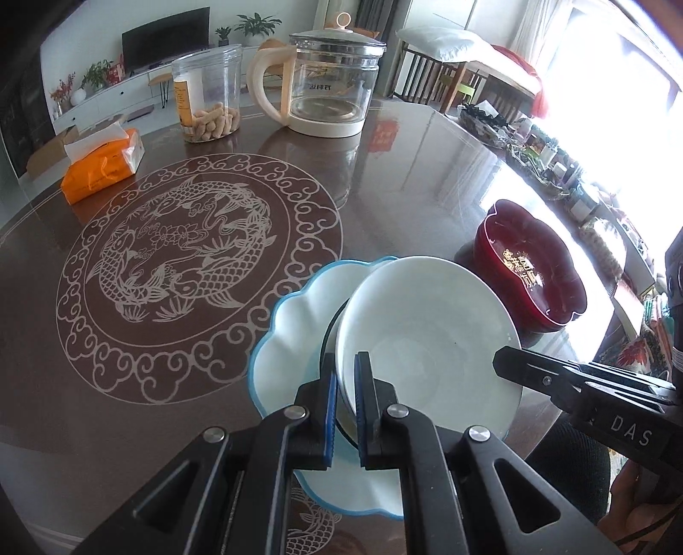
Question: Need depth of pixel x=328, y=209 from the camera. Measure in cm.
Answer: roughly 28.5 cm

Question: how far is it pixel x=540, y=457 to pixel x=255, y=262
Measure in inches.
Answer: roughly 14.3 in

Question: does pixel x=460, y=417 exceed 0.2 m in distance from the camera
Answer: no

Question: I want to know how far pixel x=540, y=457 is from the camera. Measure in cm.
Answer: roughly 18.1 cm

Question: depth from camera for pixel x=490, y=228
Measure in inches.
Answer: roughly 10.9 in

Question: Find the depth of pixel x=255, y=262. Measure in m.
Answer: roughly 0.235 m

